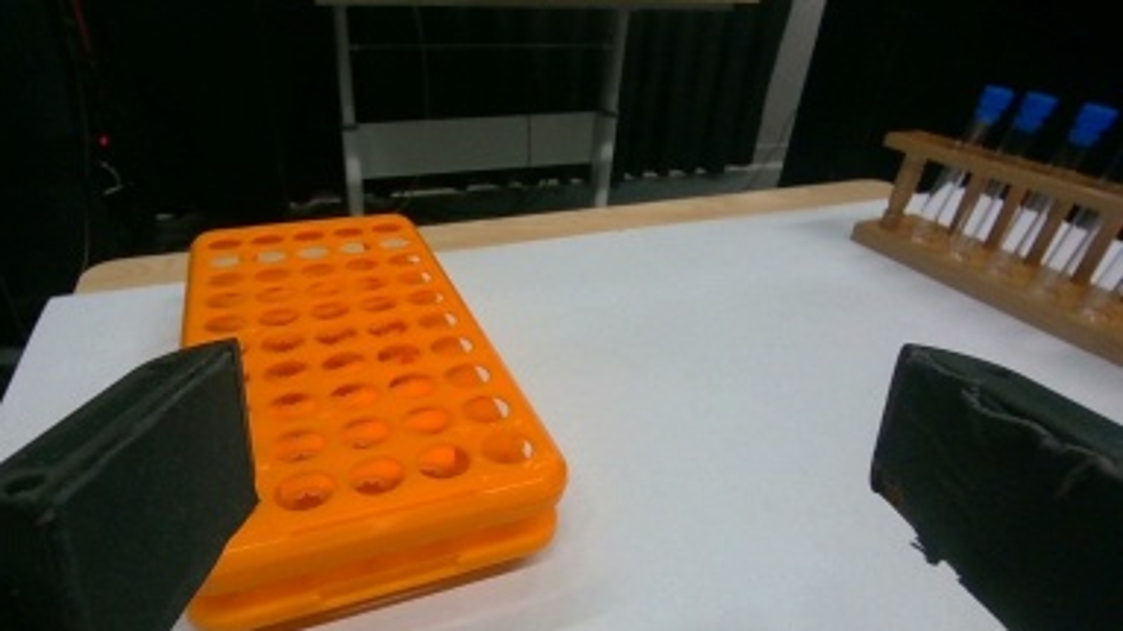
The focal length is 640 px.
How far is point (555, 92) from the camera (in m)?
2.164
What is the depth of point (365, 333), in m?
0.280
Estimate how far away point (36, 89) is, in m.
1.176
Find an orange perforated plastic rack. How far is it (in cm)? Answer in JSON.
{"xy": [411, 468], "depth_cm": 21.1}
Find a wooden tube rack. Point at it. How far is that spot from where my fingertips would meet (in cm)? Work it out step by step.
Where the fingertips would meet: pixel (556, 384), depth ≈ 11.4 cm
Wooden tube rack: pixel (1042, 303), depth ≈ 40.2 cm
Ahead = object depth − fingertip depth = 40.2 − 11.4 = 28.8 cm
Right of the fingertips ≈ 33.5 cm
Down from the fingertips ≈ -3.2 cm
Distance = √(ahead² + right² + down²) = √(28.8² + 33.5² + (-3.2)²) = 44.3 cm
